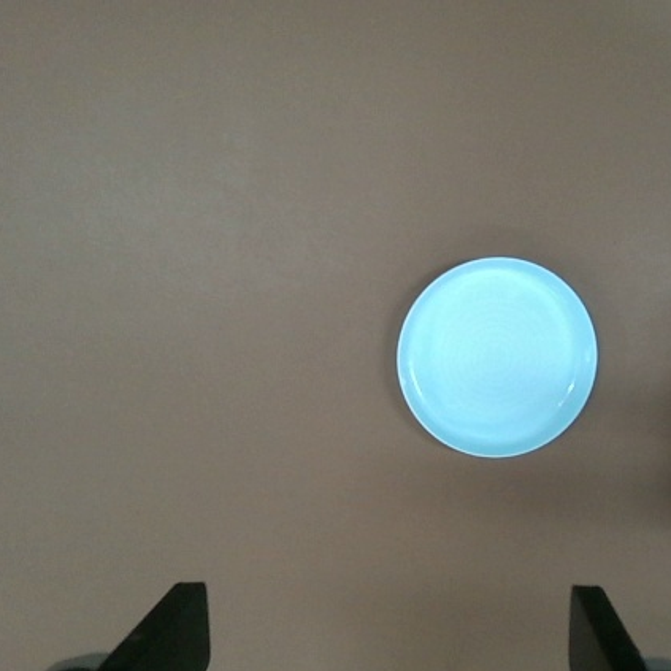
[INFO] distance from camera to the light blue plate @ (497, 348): 581 mm
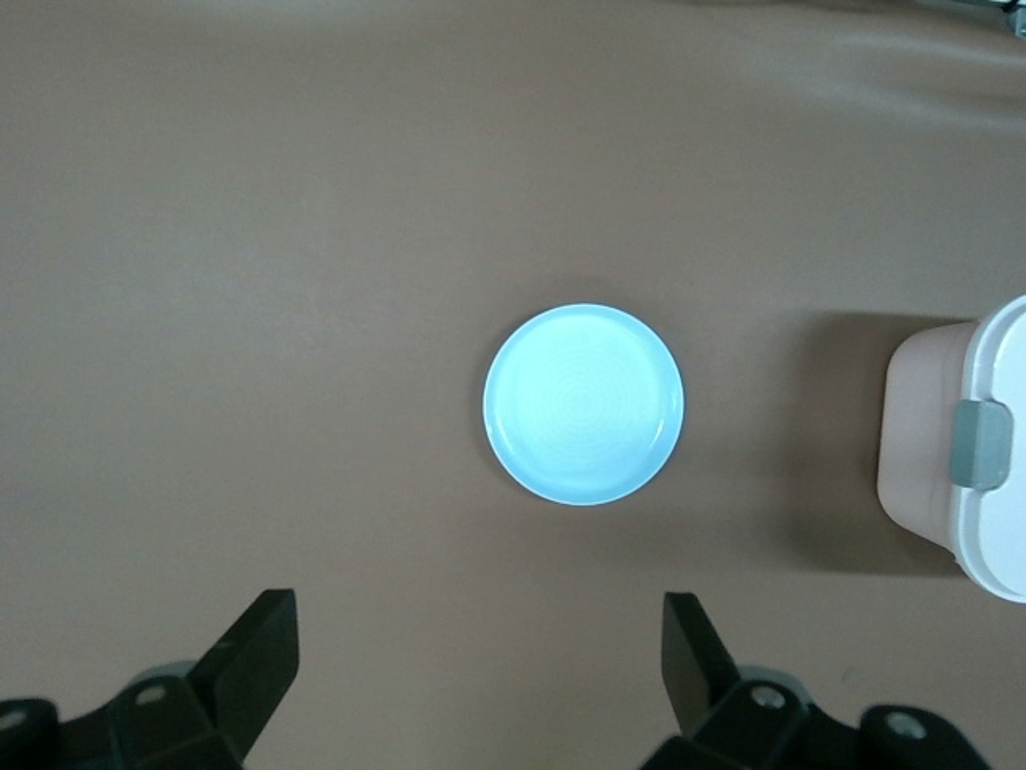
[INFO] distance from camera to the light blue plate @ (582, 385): 584 mm
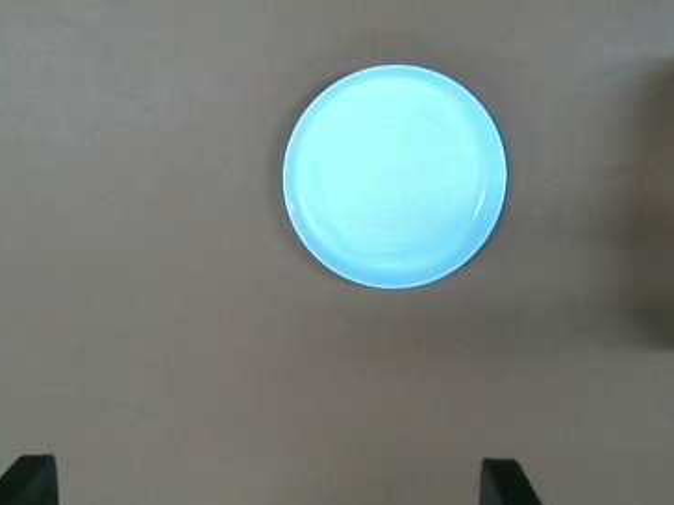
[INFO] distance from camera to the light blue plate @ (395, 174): 608 mm
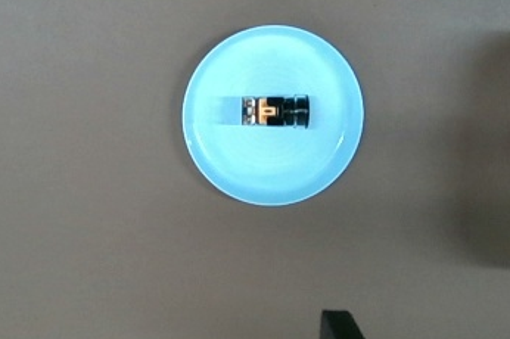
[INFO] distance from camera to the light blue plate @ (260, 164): 606 mm
